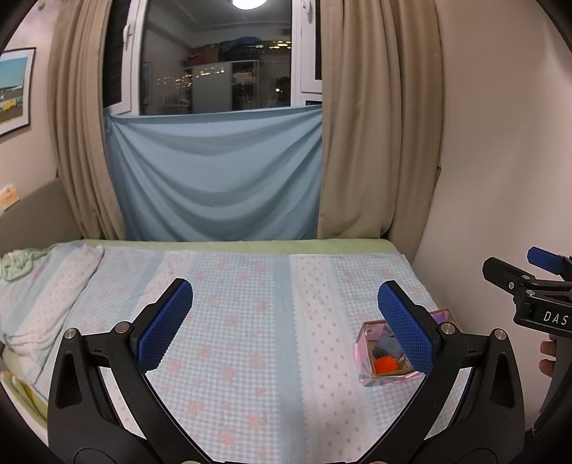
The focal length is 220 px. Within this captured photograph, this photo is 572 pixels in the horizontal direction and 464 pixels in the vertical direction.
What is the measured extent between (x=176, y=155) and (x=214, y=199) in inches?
13.02

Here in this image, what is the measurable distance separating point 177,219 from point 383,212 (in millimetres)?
1156

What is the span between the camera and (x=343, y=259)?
939mm

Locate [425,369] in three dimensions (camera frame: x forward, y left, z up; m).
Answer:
(0.057, -0.054, -0.058)

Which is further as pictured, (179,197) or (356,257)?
(179,197)

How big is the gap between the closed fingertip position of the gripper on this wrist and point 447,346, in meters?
0.10

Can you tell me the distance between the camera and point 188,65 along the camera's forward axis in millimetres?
878

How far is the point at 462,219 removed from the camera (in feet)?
2.32

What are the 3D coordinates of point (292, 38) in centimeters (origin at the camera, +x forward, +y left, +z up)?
(81.6, -3.0, 90.2)

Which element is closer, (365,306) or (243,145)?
(365,306)

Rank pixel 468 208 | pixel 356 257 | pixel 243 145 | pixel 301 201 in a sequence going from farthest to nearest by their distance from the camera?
pixel 301 201, pixel 243 145, pixel 356 257, pixel 468 208

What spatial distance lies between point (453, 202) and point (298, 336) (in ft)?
2.76

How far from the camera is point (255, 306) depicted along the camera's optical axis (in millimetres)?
727

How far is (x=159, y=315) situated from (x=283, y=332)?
644 millimetres

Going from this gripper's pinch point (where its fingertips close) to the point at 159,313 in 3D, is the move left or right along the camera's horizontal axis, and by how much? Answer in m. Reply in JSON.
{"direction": "left", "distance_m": 0.055}

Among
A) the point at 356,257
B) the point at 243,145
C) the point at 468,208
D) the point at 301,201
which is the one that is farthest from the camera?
the point at 301,201

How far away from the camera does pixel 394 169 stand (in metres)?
0.89

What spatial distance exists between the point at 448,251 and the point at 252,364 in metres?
0.92

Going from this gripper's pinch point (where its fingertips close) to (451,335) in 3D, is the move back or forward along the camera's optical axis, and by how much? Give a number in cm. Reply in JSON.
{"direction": "back", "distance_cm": 7.2}

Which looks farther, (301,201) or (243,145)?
(301,201)

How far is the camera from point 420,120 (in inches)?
31.32

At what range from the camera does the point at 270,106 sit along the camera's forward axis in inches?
40.30

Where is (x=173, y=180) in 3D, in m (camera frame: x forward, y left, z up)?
(1.107, 0.632, 0.221)

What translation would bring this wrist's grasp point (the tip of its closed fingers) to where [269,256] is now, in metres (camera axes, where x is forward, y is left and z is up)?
(0.829, 0.076, -0.125)

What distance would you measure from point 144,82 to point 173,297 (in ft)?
4.50

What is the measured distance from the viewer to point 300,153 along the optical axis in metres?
1.10

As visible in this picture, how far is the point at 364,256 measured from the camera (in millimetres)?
949
